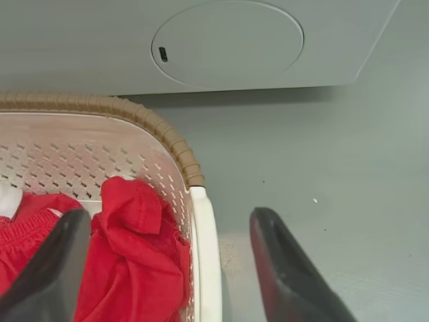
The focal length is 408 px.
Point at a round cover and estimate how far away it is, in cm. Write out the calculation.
Location: (227, 43)
Edges: (151, 44), (304, 44)
Apparent span = 304 − 151 = 153 px
True span ≈ 11.0 cm
Distance = focal length × true span / apparent span = 408 × 11.0 / 153 = 29.3 cm
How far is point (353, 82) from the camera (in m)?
0.329
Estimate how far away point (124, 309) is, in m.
0.263
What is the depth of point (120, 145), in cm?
25.1
